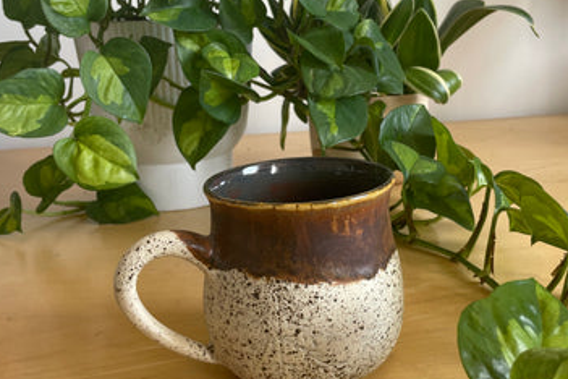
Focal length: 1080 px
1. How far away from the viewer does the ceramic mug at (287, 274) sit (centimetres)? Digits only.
47.6
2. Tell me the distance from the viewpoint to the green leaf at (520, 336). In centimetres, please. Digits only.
43.7
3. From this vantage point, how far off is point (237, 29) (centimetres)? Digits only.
62.5
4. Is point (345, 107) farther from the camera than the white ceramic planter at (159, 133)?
No.
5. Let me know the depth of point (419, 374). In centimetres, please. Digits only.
51.5
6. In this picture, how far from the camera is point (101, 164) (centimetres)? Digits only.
55.8
